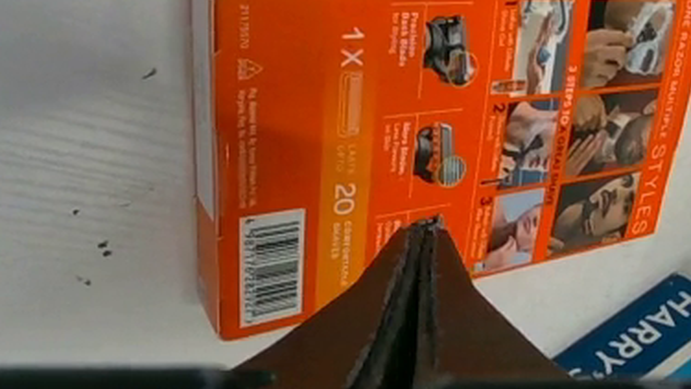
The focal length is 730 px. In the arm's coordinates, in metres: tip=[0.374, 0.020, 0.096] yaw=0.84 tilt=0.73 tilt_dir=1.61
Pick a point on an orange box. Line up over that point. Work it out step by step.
Orange box: at (371, 102)
Spot straight below the gripper: (318, 147)
Offset right in the picture ~ 0.016 m
Offset up in the picture ~ 0.010 m
Picture right, in the arm's axes = (cos(yaw), sin(yaw)) = (cos(0.84), sin(0.84)) = (0.667, 0.745)
Picture up, in the arm's axes = (-sin(yaw), cos(yaw)) = (-0.745, 0.667)
Move = offset right * picture right + offset up * picture up = 0.016 * (0.667, 0.745) + 0.010 * (-0.745, 0.667) = (0.003, 0.019) m
New position = tip + move = (0.374, 0.020) + (0.003, 0.019) = (0.377, 0.039) m
Length of the move = sqrt(0.003**2 + 0.019**2) = 0.019 m
Lined up before moving (within 0.02 m)? 0.019 < 0.02, so yes
